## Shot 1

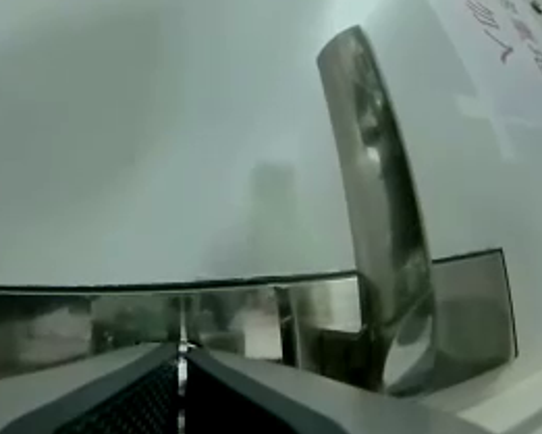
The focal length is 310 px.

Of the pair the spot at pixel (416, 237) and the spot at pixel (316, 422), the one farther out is the spot at pixel (416, 237).
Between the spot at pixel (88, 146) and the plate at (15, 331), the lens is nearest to the plate at (15, 331).
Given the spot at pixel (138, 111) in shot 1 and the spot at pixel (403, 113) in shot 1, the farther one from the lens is the spot at pixel (403, 113) in shot 1.
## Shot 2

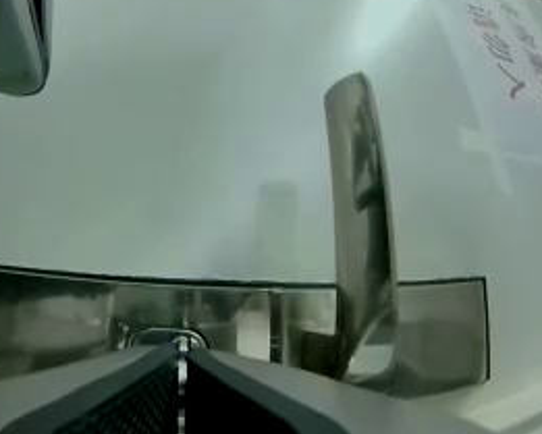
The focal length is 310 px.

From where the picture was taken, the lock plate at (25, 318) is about 0.130 m away.
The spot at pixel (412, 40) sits 0.262 m from the camera.
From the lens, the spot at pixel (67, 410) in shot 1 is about 0.059 m away.
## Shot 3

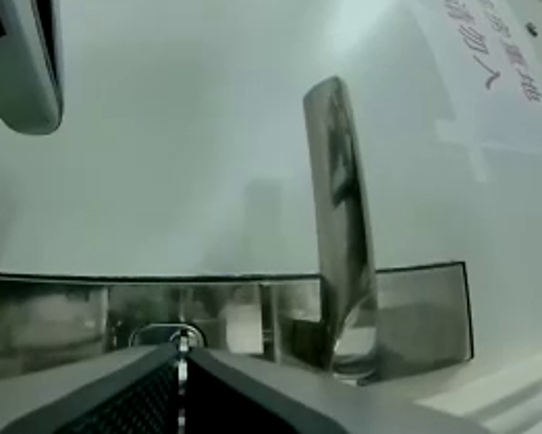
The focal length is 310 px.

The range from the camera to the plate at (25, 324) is 0.135 m.
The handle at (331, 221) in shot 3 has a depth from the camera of 0.136 m.
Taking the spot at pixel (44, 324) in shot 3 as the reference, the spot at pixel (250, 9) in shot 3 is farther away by 0.099 m.
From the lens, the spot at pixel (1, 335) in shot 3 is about 0.130 m away.
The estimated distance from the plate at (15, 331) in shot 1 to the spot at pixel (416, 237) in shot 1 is 0.163 m.
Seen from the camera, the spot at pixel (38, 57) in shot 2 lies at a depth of 0.095 m.
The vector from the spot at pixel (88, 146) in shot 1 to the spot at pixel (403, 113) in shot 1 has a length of 0.198 m.
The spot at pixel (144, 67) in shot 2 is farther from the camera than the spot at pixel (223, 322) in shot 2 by 0.032 m.
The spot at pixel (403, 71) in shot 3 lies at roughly 0.264 m from the camera.
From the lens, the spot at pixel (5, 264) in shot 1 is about 0.116 m away.
